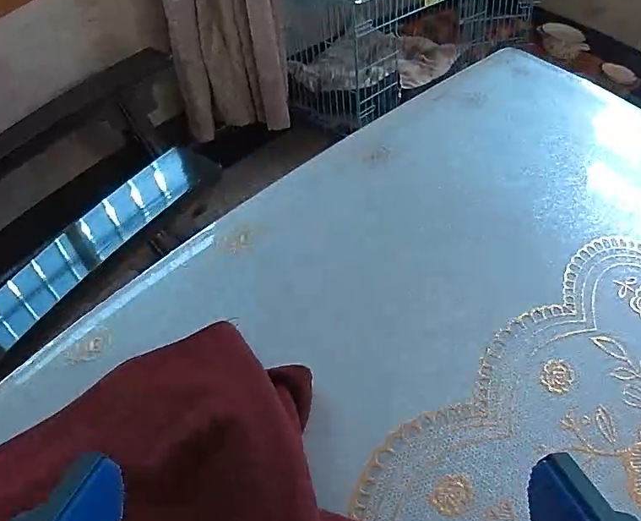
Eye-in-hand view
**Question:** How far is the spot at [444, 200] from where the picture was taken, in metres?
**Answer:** 0.36 metres

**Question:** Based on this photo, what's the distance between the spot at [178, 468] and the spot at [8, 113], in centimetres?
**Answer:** 153 centimetres

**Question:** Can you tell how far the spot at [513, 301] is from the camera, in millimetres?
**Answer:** 300 millimetres

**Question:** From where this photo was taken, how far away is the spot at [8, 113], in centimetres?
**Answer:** 135 centimetres

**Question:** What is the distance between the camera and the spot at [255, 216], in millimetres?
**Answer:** 362 millimetres

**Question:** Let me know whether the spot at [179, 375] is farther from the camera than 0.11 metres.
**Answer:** yes

